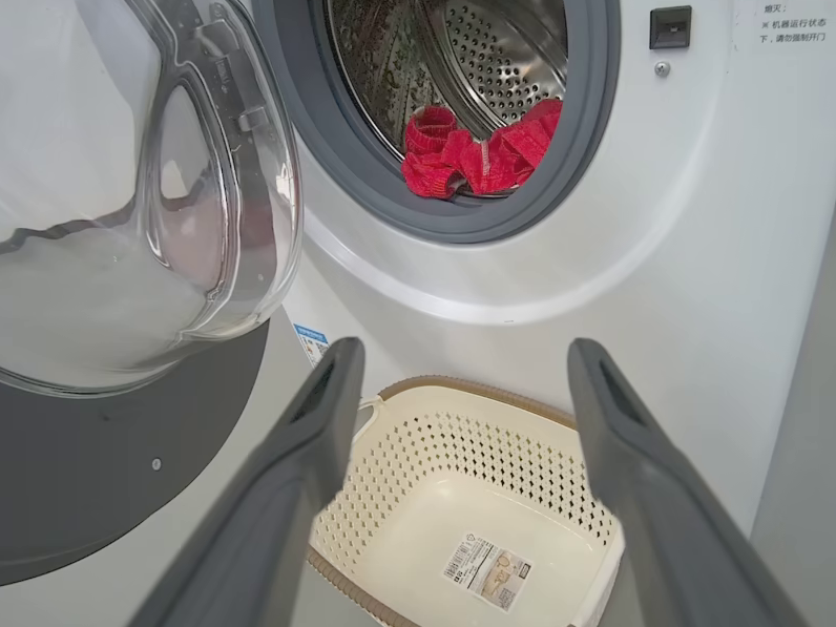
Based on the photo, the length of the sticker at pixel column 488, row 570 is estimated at 74mm.
